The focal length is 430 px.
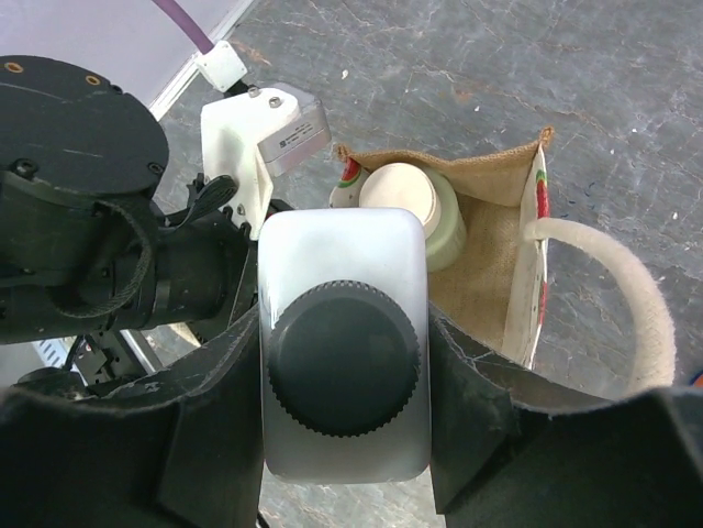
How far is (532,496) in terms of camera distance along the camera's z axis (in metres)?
0.064

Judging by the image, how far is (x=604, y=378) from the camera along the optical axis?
1.168 ft

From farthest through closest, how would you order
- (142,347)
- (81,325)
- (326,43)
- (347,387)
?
1. (142,347)
2. (326,43)
3. (81,325)
4. (347,387)

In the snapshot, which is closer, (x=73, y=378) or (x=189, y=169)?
(x=73, y=378)

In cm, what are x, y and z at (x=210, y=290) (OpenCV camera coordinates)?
(-7.3, 1.3, 22.3)

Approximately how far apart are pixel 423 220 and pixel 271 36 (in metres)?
0.351

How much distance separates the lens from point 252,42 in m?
0.490

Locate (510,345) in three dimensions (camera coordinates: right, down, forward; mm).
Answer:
(134, 68, 362)

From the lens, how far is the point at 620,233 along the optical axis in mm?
361

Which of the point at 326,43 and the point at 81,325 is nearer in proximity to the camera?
the point at 81,325

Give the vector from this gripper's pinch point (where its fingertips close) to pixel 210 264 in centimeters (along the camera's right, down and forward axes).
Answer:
(-7.1, -1.7, 7.1)

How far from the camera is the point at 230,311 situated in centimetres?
23.0

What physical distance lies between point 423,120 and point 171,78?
0.327 m

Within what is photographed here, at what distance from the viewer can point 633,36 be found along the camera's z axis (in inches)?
14.50

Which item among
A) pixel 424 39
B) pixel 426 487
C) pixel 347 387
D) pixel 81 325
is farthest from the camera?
pixel 424 39

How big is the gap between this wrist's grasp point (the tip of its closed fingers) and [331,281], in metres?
0.042

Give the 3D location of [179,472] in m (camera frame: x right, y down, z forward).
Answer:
(-0.027, 0.032, 0.066)

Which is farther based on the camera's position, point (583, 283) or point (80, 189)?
point (583, 283)

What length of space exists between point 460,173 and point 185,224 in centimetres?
16.5

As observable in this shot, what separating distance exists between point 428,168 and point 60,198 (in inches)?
7.85

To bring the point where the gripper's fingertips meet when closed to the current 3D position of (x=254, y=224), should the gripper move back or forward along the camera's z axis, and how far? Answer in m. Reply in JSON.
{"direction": "forward", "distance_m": 0.064}

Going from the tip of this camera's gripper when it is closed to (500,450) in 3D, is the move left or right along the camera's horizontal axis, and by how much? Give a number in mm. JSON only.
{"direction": "right", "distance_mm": 27}

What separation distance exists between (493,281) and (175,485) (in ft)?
1.169

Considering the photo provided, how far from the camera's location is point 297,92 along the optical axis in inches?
8.23

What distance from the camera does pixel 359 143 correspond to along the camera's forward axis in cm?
44.0

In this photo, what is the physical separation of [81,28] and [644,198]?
1.893 ft

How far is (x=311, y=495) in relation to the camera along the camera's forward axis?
1.398 ft
